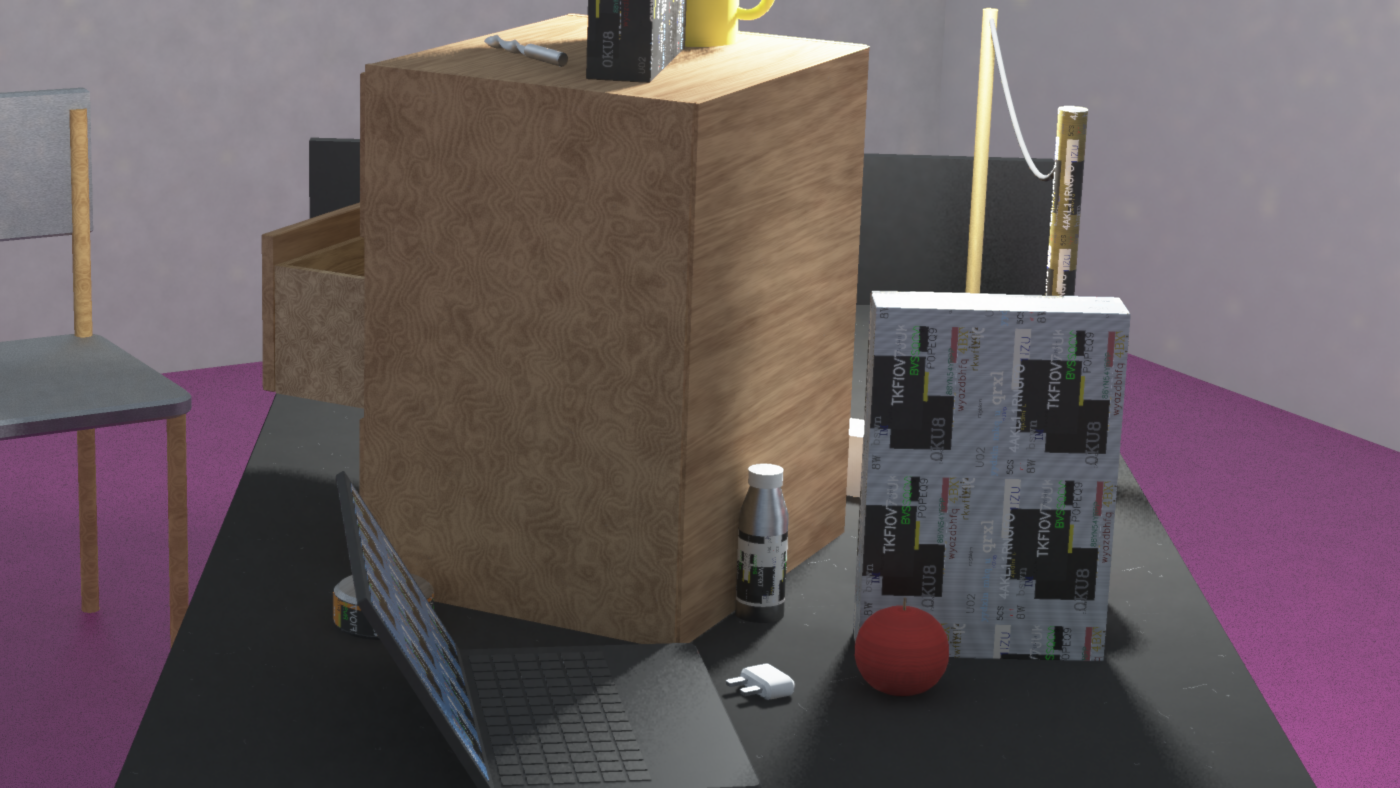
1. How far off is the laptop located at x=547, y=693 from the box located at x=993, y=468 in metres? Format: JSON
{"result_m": 0.42}
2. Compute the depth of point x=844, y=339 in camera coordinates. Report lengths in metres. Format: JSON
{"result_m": 2.64}
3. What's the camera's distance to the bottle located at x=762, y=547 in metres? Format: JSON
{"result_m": 2.45}
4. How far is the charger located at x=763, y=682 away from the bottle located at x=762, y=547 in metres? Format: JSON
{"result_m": 0.18}
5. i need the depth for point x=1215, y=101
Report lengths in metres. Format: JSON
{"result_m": 6.05}
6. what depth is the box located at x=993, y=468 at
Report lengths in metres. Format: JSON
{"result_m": 2.36}
